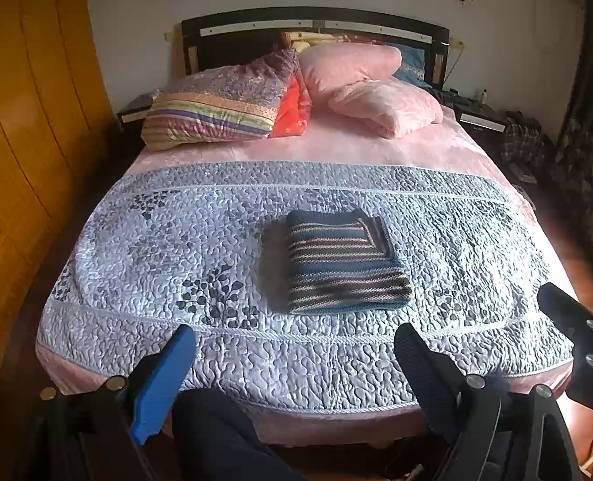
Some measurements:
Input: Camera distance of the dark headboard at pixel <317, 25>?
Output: 142.3 cm from the camera.
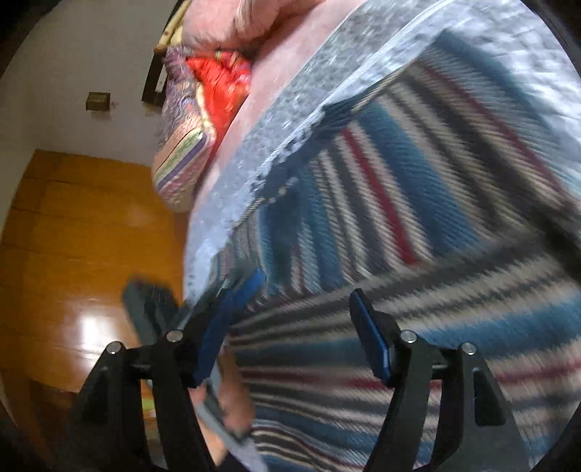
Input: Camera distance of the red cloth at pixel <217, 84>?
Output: 58.2 cm from the camera.
